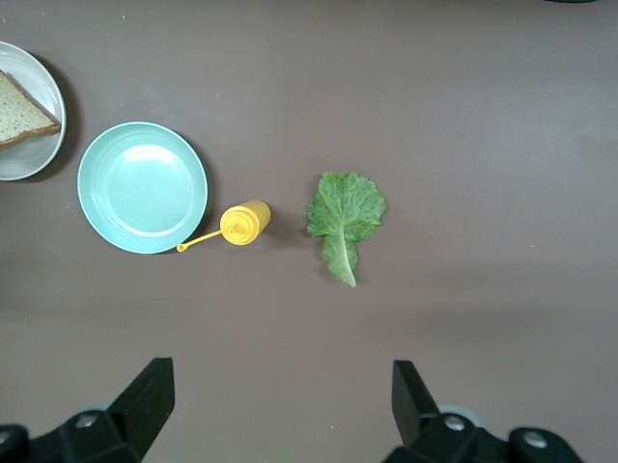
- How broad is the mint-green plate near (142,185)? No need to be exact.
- Approximately 20 centimetres.
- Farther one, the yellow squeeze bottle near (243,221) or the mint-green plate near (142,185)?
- The mint-green plate.
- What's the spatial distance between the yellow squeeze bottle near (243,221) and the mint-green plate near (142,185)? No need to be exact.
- Approximately 24 centimetres.
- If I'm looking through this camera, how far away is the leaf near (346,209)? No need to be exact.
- Approximately 57 centimetres.
